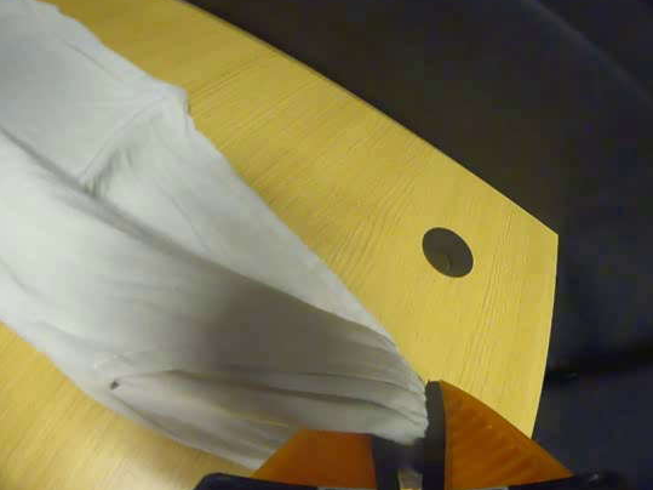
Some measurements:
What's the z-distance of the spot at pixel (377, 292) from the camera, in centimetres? 28.6 centimetres
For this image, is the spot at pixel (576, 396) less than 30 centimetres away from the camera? no
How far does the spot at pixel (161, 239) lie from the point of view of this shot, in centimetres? 22.9 centimetres
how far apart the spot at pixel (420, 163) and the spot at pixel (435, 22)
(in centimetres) 17.2 centimetres
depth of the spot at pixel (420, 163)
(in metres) 0.401 metres
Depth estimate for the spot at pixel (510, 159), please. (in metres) 0.380 metres
